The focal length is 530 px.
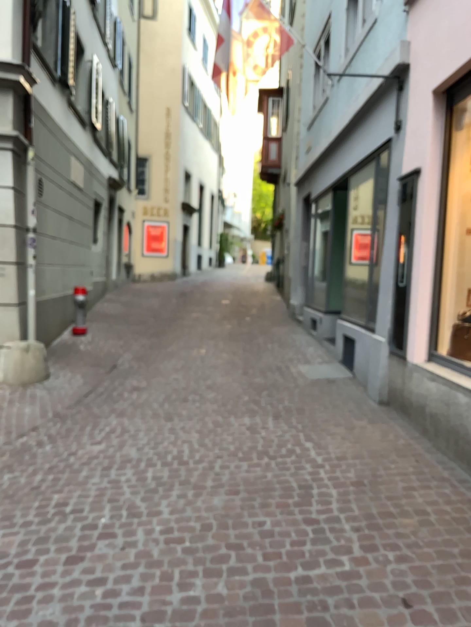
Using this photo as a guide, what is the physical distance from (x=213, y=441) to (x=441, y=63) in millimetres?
3271

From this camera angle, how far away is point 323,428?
425cm

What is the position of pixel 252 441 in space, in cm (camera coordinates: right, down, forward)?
(14, 102, 403)

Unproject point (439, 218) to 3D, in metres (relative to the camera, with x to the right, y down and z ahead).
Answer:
(1.61, -0.70, 4.17)

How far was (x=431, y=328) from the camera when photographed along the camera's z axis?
4262mm

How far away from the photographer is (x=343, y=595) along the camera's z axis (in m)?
2.18

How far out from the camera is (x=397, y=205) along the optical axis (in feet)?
15.5

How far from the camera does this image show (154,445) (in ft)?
13.2

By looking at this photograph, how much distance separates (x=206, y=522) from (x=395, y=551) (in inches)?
38.0

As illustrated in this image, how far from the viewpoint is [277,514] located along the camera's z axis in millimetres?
2869

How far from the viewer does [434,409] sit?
150 inches

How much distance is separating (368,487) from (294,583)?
103cm

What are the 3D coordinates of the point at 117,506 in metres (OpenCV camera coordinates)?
(-0.67, 1.16, 3.06)

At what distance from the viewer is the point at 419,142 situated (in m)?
4.25

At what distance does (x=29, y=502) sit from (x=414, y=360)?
2977 mm

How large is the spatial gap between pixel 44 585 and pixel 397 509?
181cm

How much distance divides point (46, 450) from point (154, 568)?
196 centimetres

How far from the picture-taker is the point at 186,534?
271cm
